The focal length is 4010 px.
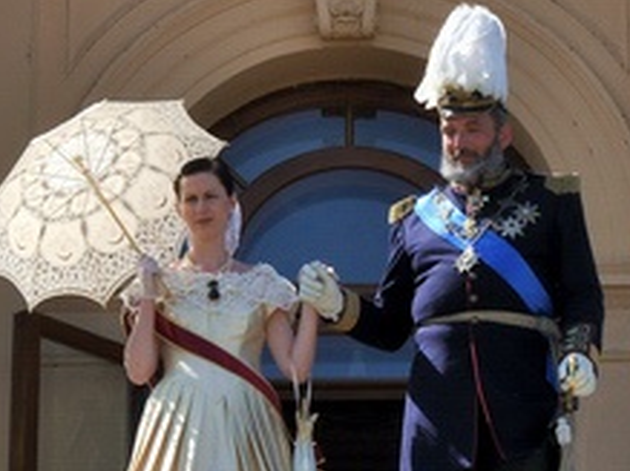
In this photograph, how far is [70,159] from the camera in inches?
517

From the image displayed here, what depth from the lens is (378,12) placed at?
17.7 metres

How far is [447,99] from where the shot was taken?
38.6 feet

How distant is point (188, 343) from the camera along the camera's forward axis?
1188 centimetres

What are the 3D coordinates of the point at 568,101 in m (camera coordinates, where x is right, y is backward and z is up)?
(1.11, -17.58, 0.59)

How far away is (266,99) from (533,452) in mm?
6796

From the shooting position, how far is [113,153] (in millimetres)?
13089

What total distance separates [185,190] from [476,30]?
39.6 inches

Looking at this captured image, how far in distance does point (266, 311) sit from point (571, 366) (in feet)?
3.52

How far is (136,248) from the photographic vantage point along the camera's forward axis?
1272 cm

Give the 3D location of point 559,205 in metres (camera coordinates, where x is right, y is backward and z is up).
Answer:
(0.72, -11.78, 0.09)

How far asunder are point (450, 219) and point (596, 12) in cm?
595

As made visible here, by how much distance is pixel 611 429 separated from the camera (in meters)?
17.0

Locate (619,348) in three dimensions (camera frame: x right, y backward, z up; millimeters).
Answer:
(1300, -17110, -484)

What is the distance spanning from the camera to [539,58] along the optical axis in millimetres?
17639

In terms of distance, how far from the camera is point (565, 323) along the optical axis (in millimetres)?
11641

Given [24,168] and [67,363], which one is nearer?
[24,168]

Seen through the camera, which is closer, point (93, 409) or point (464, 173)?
point (464, 173)

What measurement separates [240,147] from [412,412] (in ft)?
21.7

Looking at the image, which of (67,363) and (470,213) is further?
(67,363)

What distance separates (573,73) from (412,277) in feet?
18.9
